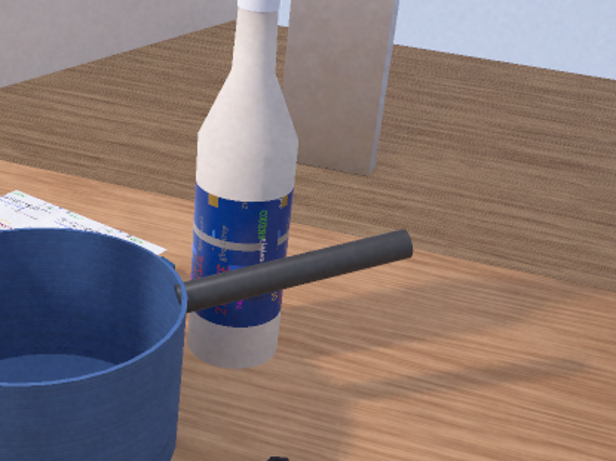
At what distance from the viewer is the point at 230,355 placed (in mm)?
736

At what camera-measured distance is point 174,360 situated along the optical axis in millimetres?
588

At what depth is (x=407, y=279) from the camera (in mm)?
910

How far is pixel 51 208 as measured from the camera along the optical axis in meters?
0.969

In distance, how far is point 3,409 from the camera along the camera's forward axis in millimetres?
514

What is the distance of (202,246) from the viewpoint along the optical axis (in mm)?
706

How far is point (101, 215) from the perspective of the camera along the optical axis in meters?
0.966

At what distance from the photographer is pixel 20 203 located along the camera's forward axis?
970 millimetres

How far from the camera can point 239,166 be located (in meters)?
0.664

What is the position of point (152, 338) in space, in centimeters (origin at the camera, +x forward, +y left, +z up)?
(68.7, 11.8, -8.2)

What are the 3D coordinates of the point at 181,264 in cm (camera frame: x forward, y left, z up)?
(88.9, 12.3, -3.3)

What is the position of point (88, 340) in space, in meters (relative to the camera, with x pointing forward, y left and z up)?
(0.721, 0.175, -0.087)
